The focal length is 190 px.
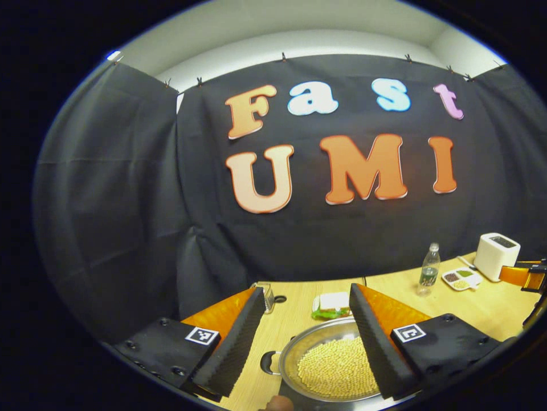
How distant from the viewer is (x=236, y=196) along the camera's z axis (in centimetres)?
85.2

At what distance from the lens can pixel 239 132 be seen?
2.698 feet

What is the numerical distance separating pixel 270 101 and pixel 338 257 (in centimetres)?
89.8

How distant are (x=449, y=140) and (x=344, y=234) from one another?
2.543ft

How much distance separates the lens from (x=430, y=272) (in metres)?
0.384

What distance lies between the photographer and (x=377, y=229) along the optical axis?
687 millimetres

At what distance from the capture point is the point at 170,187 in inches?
31.27

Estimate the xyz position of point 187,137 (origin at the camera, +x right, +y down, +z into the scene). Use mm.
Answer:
(-503, -432, 894)

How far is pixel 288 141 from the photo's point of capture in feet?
2.476

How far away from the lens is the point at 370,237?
701mm

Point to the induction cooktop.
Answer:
(329, 407)

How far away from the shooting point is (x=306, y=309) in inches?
21.31

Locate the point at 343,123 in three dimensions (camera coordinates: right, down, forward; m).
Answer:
(0.290, -0.409, 0.672)

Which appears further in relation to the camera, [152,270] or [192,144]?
[192,144]

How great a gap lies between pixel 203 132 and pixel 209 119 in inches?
3.58

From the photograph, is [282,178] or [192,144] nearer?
[282,178]

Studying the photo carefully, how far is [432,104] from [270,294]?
4.083 feet

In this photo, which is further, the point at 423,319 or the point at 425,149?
the point at 425,149
